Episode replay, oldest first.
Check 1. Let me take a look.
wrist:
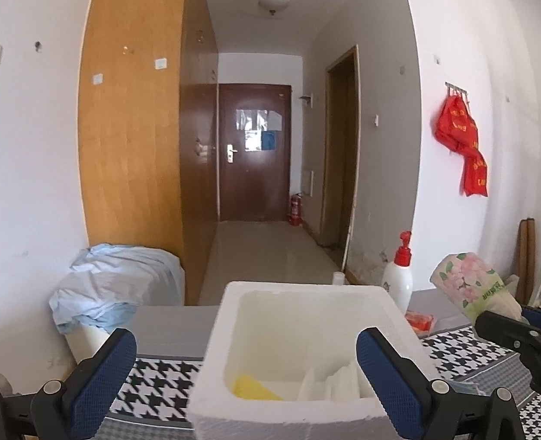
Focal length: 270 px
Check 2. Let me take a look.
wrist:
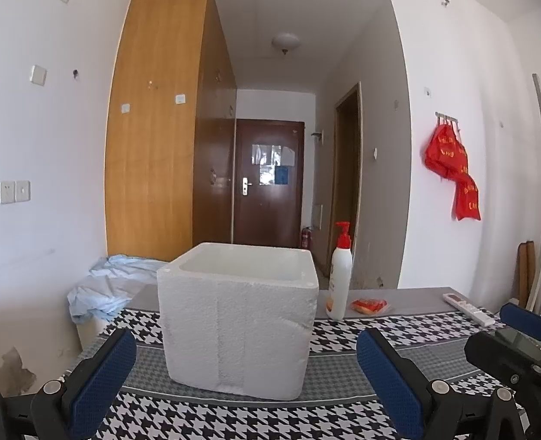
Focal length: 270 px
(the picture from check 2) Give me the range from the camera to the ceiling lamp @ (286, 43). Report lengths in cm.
232.2 centimetres.
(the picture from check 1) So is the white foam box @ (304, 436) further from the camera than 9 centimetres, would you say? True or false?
True.
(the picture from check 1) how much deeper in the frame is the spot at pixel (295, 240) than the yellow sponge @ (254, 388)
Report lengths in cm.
300.1 centimetres.
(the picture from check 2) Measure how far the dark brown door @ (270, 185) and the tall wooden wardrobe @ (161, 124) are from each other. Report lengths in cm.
266.3 centimetres.
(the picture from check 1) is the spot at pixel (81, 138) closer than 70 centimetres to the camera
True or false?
False.
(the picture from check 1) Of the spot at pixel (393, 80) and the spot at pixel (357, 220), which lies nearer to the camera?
The spot at pixel (393, 80).
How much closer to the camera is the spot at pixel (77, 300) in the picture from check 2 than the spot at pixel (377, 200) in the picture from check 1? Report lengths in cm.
80.5 centimetres.
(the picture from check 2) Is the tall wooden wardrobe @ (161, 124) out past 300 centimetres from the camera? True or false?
False.
